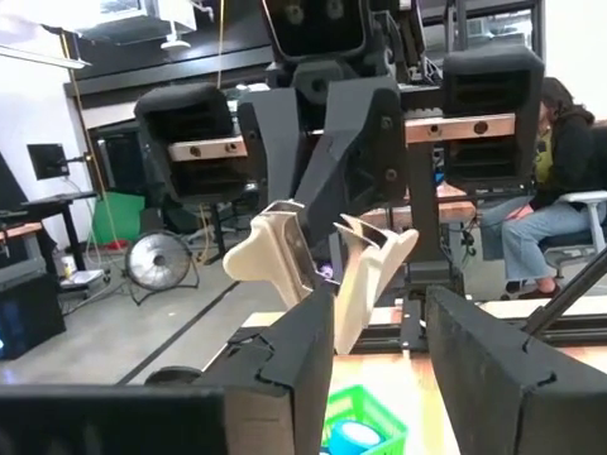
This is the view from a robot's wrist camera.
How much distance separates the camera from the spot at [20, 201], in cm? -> 353.8 cm
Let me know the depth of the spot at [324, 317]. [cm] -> 8.4 cm
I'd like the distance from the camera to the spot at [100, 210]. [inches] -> 219.5 in
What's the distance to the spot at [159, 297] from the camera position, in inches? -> 150.4 in
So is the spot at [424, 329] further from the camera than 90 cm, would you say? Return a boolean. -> false
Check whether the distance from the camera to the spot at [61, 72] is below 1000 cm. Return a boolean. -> true
